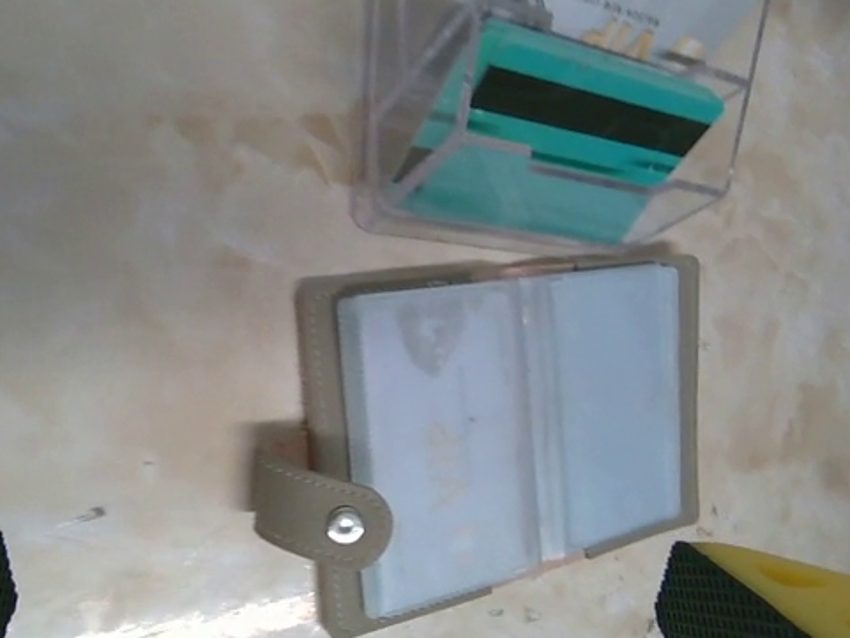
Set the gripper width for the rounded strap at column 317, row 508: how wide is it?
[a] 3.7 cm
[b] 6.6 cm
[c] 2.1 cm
c
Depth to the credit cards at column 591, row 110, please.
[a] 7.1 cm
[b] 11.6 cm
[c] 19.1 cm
c
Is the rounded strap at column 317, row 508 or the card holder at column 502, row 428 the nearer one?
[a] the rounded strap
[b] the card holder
a
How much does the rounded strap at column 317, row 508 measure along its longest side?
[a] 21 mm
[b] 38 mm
b
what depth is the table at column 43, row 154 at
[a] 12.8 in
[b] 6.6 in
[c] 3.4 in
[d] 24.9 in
b
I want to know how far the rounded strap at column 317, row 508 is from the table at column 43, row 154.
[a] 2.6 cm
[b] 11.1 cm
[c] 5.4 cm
b
